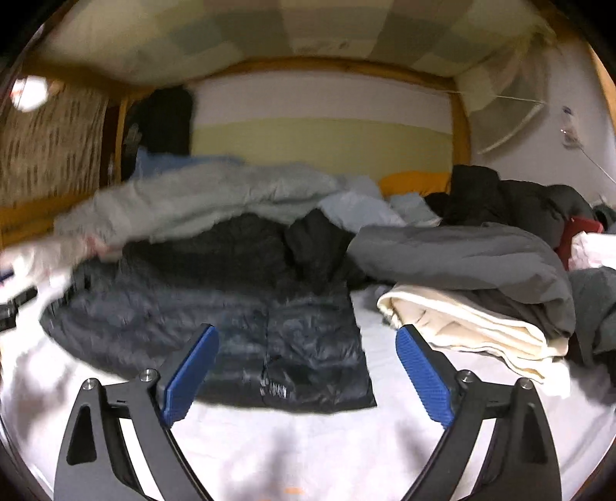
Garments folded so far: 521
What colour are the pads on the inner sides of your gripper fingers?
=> Blue
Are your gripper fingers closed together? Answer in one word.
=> No
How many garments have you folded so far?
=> I have folded 521 garments so far.
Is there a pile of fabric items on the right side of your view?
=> Yes, there is a pile of fabric items on the right.
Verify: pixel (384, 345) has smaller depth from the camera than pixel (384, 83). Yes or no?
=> yes
